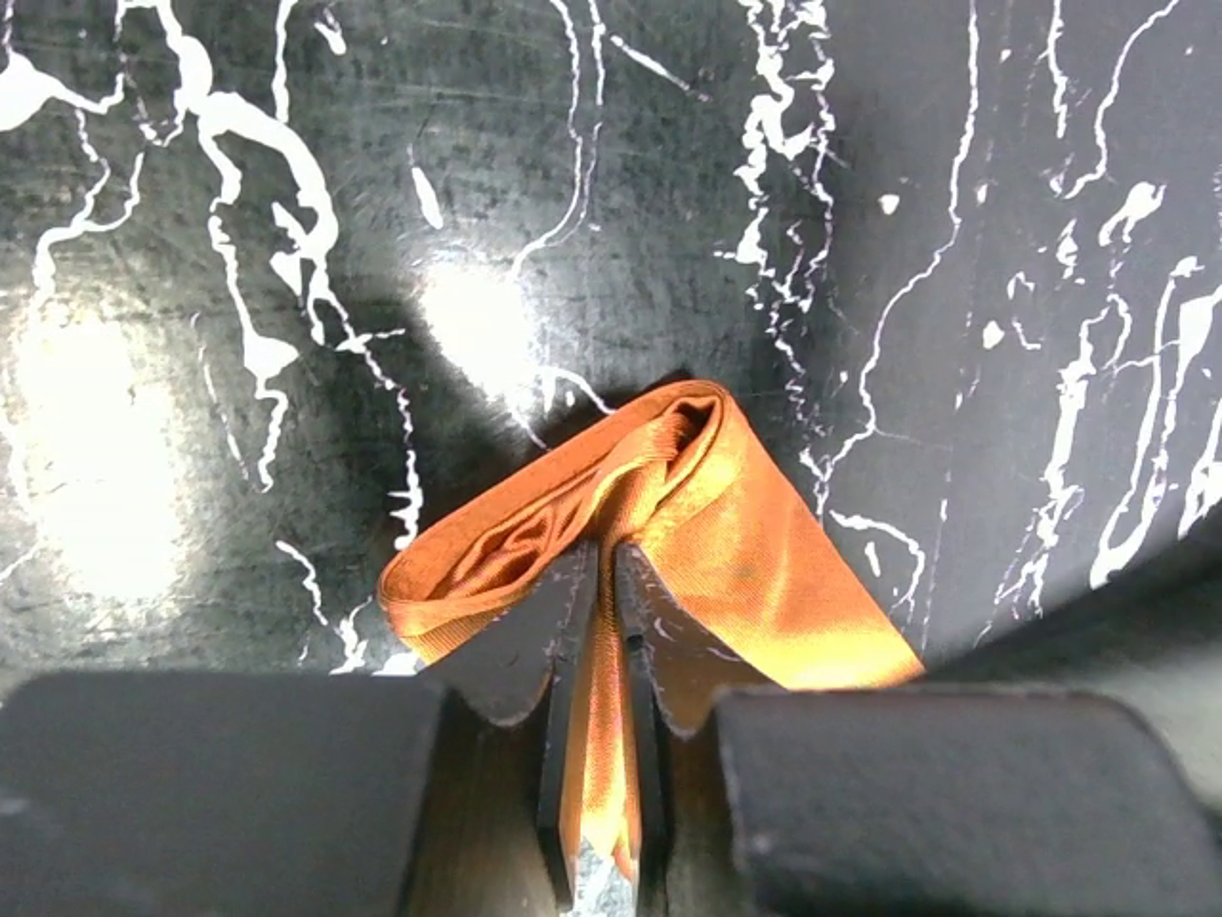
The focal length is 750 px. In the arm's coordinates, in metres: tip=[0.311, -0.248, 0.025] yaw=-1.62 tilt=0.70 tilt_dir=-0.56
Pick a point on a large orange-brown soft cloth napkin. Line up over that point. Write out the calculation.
Large orange-brown soft cloth napkin: pixel (673, 476)
Spot straight below the gripper: (604, 562)
Gap right in the picture ≈ 0.015 m
Gap up in the picture ≈ 0.015 m
Picture right, in the arm's axes = (cos(yaw), sin(yaw)) = (cos(-1.62), sin(-1.62)) = (-0.049, -0.999)
Picture up, in the arm's axes = (-sin(yaw), cos(yaw)) = (0.999, -0.049)
Move = gap right × picture right + gap up × picture up = 0.015 × (-0.049, -0.999) + 0.015 × (0.999, -0.049) = (0.014, -0.016) m
Target = tip + move = (0.311, -0.248) + (0.014, -0.016) = (0.325, -0.264) m
Length of the move = √(0.014² + (-0.016)²) = 0.021 m
Lined up before the move (within 0.02 m)? 0.021 ≥ 0.02, so no
